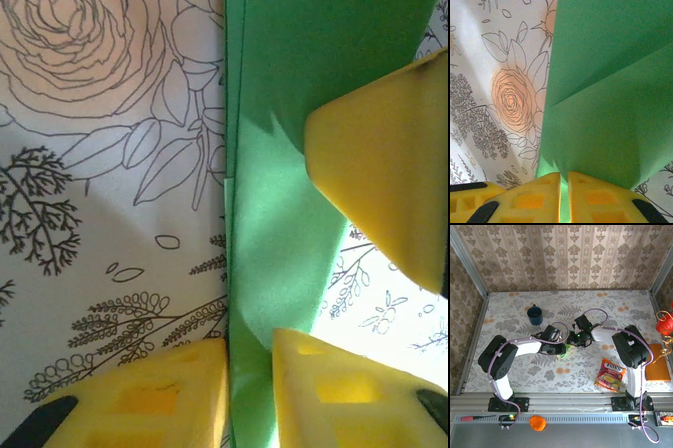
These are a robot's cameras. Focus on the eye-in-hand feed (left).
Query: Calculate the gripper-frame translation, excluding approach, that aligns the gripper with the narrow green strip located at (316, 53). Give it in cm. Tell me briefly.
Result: Move 1.6 cm to the right and 6.4 cm up.
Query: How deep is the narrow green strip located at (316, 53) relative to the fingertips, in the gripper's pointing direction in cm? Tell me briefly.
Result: Roughly 2.5 cm.
